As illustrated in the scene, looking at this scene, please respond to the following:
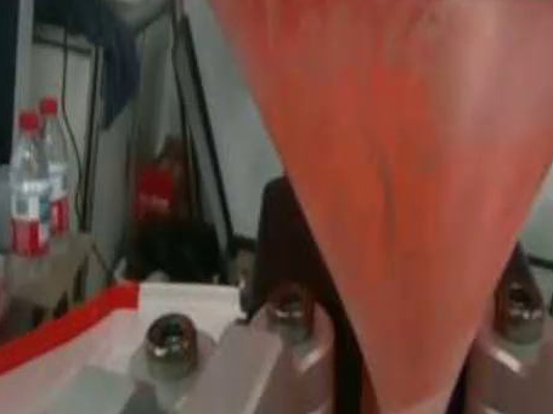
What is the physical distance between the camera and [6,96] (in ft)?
3.90

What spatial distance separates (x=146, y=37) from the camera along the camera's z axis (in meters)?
2.14

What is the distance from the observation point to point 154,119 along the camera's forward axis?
236.5 centimetres

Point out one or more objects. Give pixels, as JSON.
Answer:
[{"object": "cup", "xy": [417, 137]}]

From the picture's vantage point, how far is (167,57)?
2.42 m

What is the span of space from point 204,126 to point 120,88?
0.87 meters

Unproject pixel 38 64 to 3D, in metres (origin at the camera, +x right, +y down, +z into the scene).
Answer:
(-0.579, -0.263, 1.482)

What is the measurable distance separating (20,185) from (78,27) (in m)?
0.59

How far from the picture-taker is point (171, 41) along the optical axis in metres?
2.42

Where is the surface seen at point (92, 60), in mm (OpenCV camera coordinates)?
(-471, -287, 1557)

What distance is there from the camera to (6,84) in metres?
1.18

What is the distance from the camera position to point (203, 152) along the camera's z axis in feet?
8.01

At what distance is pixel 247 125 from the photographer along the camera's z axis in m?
2.59
